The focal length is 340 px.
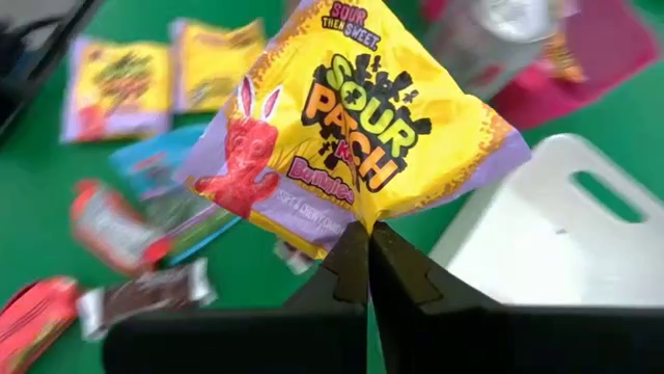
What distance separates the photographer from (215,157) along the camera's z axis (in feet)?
0.337

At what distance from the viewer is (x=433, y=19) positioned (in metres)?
0.329

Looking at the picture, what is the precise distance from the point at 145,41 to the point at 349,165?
0.877 feet

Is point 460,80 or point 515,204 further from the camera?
point 515,204

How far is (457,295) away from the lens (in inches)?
2.42

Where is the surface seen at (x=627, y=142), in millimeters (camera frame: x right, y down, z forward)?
(309, -45, 346)

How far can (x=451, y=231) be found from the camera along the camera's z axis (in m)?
0.258

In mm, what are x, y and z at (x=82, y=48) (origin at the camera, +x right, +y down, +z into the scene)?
(-189, -106, 256)

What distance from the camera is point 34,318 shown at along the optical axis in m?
0.202

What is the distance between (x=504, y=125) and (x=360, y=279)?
0.195 ft

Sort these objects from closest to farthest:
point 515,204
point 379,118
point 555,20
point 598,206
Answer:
point 379,118 → point 555,20 → point 598,206 → point 515,204

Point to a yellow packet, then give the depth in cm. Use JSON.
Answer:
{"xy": [348, 129], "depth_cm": 9.8}

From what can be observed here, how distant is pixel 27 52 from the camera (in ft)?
0.830

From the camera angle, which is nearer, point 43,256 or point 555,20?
point 555,20

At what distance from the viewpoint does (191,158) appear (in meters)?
0.103

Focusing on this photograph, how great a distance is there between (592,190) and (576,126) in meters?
0.067

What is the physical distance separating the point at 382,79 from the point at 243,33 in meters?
0.234

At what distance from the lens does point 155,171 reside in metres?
0.241
